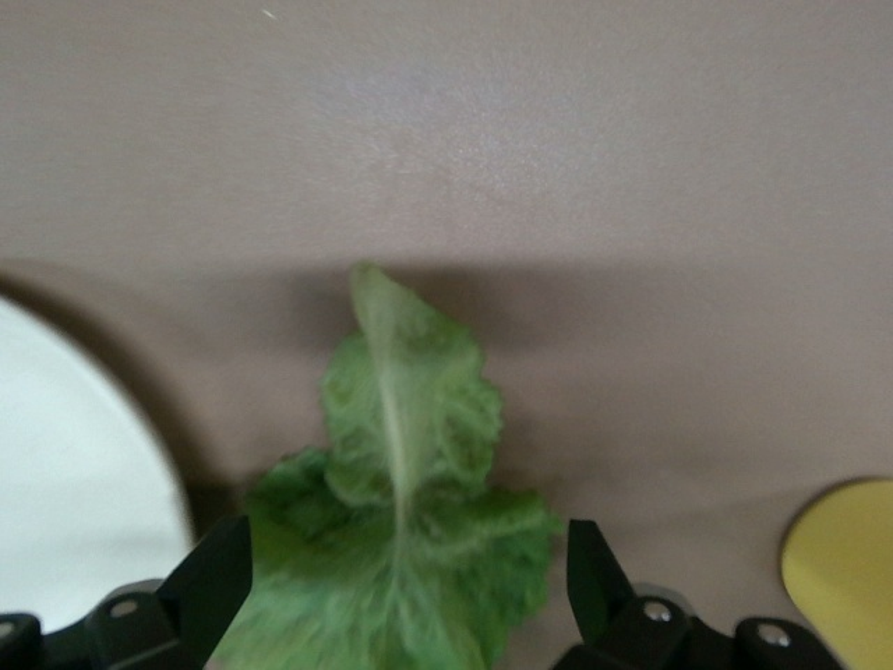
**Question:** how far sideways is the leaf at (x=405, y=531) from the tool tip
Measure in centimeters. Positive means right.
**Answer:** -0.4

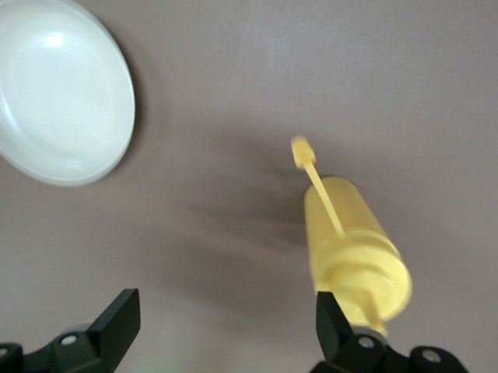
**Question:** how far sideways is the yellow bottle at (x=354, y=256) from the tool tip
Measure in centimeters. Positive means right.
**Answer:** 7.4

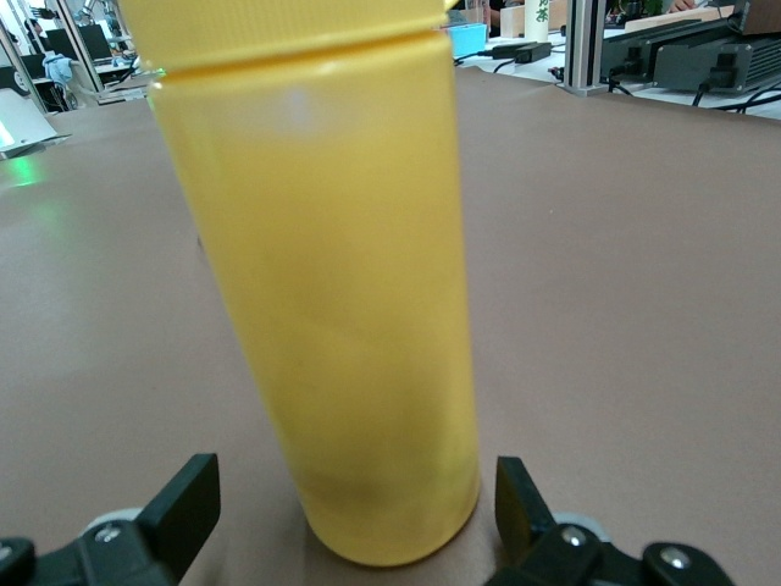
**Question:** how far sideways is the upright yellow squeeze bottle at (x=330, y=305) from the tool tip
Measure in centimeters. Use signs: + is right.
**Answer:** -0.3

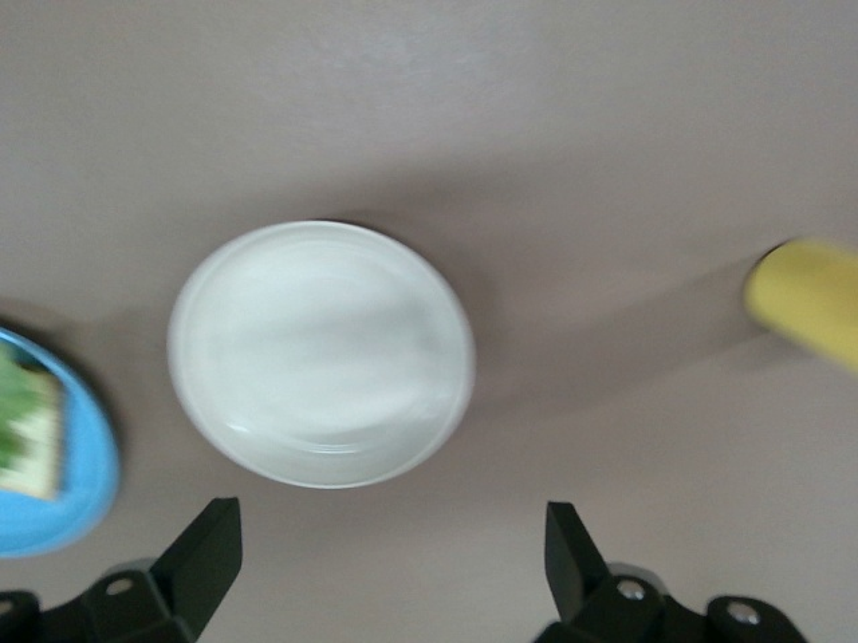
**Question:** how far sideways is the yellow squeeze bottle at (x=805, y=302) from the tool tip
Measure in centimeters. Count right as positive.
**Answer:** 24.0

